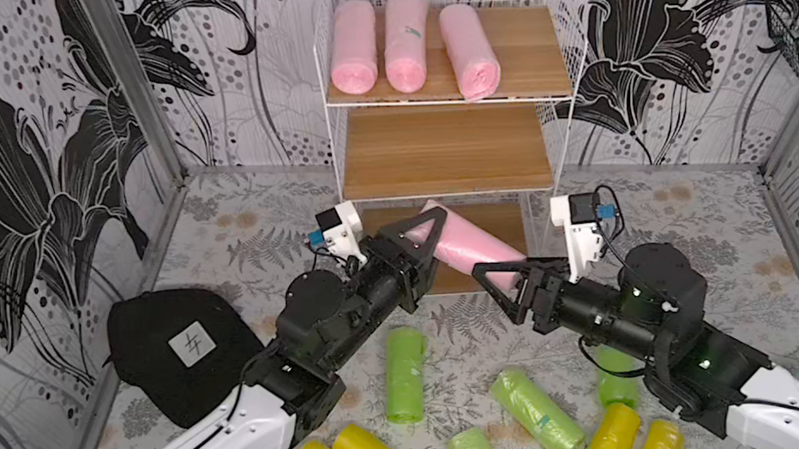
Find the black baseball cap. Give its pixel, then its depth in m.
(165, 342), 0.915 m
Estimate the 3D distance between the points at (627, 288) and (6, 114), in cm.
77.8
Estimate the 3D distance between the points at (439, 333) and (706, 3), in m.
0.69
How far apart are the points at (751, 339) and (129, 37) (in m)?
1.12
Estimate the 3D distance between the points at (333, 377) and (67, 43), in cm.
68.4
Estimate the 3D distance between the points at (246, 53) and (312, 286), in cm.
64.6
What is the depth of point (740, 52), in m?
1.09
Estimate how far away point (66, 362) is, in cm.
92.9
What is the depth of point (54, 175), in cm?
89.4
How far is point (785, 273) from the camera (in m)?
1.08
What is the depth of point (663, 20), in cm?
104.2
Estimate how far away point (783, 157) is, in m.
1.22
